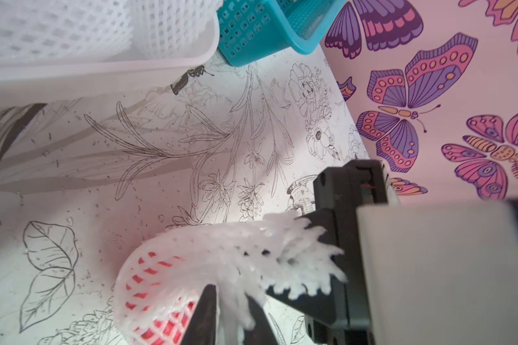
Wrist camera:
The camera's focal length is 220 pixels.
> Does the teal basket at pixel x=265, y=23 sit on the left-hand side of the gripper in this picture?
No.
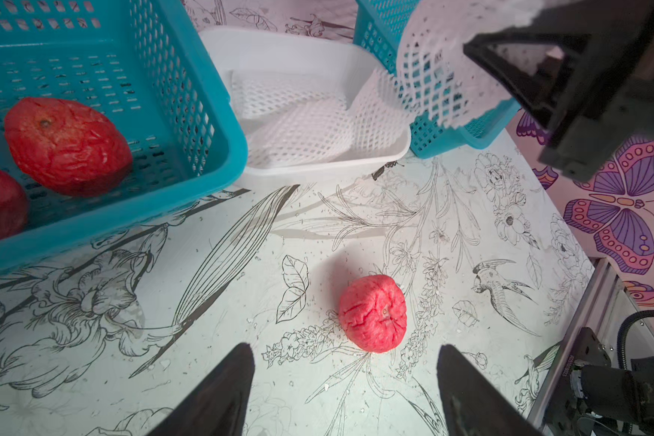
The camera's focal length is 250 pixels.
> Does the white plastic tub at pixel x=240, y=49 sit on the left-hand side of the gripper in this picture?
Yes.
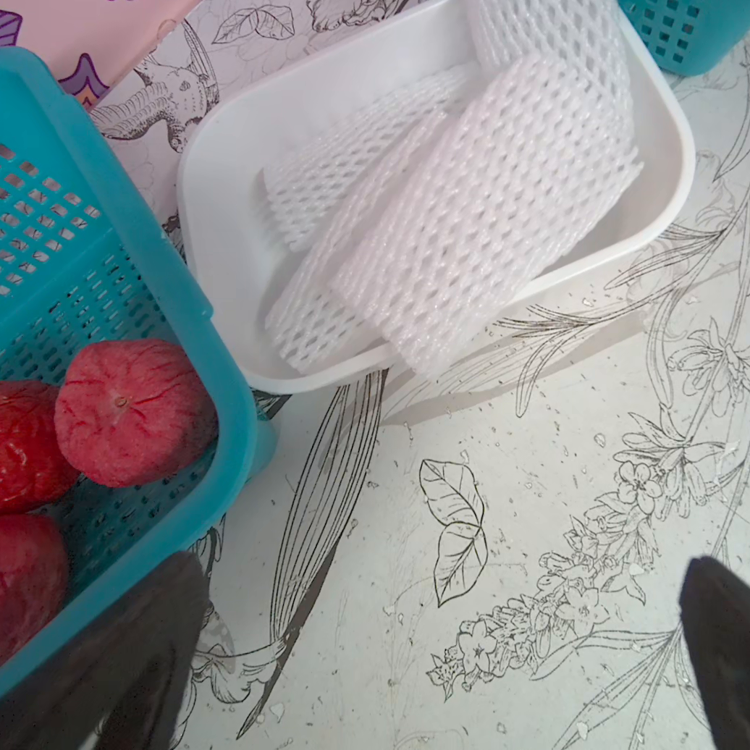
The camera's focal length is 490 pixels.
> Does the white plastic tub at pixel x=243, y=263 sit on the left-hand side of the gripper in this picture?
Yes.
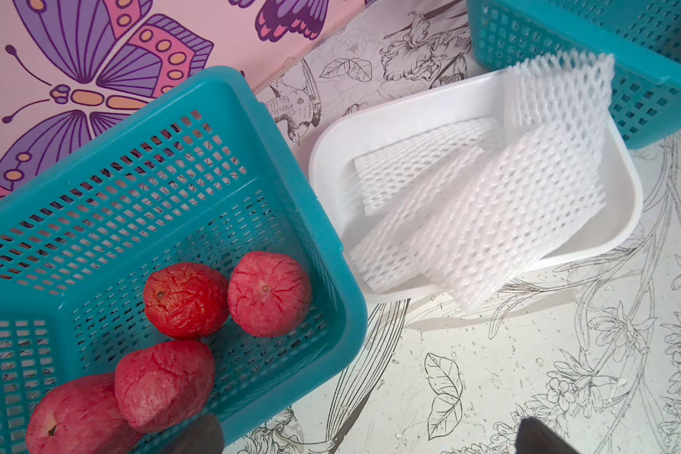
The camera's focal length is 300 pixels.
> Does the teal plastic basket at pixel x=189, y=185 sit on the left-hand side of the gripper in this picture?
Yes.
